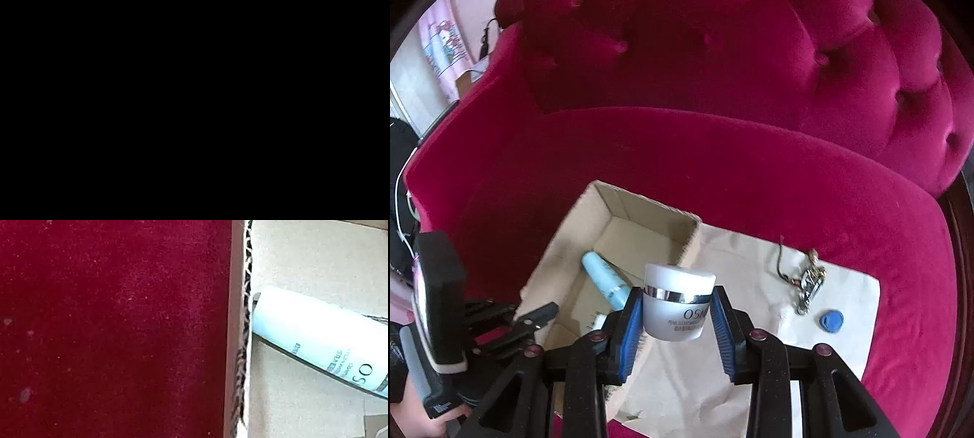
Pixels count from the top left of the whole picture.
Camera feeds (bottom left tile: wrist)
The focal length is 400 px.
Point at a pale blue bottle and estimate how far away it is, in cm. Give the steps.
Pixel: (355, 358)
Endpoints: (342, 381), (368, 317)
Span in the image = sqrt((368 - 342)**2 + (381 - 317)**2) = 69 px
True span ~ 2.5 cm
Distance = focal length * true span / span in the image = 400 * 2.5 / 69 = 14.5 cm
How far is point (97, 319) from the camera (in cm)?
15.7
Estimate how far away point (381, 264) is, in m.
0.168
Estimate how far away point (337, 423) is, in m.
0.146
